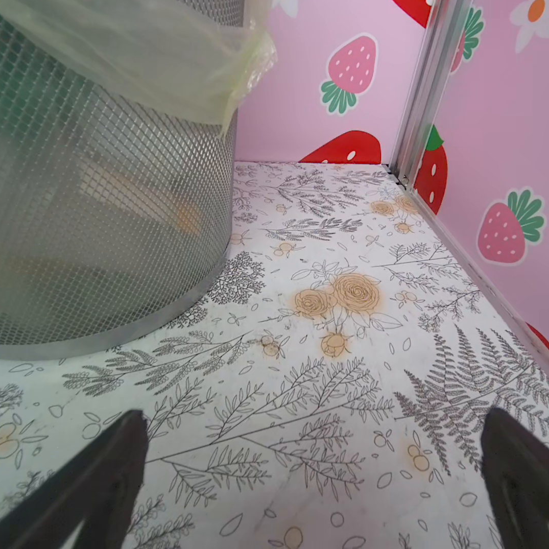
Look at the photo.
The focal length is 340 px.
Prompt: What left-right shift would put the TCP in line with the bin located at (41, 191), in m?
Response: 0.121 left

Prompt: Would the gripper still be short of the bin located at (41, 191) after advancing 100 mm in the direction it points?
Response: No

